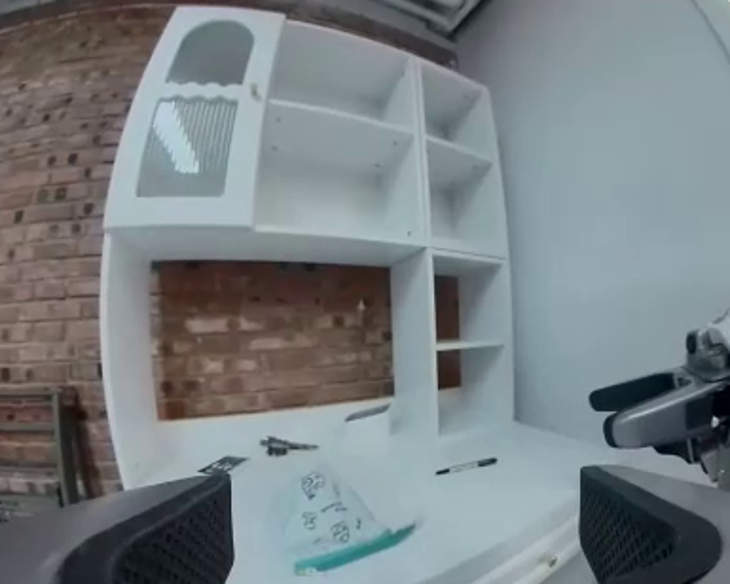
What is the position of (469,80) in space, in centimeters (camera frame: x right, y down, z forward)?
(33.7, -75.9, 87.7)

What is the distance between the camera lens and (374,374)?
3.130 ft

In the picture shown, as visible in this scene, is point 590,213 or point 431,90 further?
point 431,90

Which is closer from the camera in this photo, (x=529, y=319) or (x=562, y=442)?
(x=562, y=442)

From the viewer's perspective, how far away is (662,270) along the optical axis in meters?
0.53

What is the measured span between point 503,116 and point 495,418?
120.3 cm

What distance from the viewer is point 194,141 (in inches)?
21.87

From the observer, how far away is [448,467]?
0.51 meters

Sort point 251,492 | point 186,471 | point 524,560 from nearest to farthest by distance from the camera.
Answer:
point 524,560 < point 251,492 < point 186,471

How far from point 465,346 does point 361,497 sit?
0.46 metres

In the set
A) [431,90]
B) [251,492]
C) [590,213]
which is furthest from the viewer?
[431,90]

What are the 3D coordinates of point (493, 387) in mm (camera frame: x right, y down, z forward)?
(406, 298, 812)

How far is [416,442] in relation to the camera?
2.187 feet

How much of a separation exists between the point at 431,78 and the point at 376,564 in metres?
1.23

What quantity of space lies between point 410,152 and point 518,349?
0.77 metres

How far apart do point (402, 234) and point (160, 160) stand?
23.71 inches

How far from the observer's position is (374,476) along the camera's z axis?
50.6cm

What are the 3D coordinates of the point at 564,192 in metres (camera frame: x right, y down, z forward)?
(0.650, -0.358, 0.820)

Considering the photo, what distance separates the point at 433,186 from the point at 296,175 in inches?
19.06

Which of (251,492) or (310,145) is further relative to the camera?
(310,145)

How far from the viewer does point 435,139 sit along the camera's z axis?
77.7cm

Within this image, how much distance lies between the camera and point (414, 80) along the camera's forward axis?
79.0 centimetres

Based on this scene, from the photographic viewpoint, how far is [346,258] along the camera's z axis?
833mm
